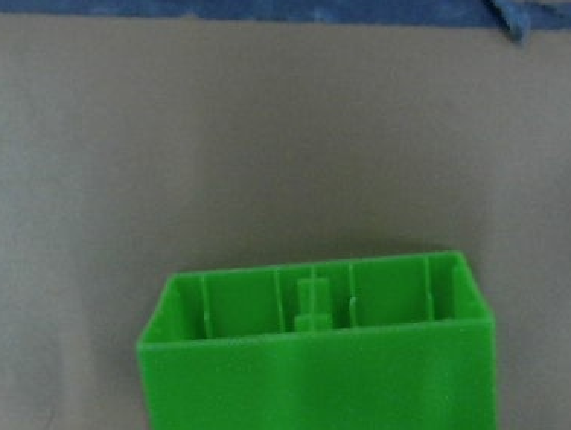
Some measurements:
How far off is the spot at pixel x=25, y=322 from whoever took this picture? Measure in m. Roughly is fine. 0.16 metres
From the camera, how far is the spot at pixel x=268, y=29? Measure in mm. 138 millimetres
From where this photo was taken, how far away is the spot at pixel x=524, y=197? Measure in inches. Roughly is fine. 6 inches
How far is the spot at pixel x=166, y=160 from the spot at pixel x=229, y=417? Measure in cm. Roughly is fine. 5 centimetres
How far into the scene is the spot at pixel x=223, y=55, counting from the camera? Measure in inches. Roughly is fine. 6 inches
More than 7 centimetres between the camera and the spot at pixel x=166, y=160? Yes
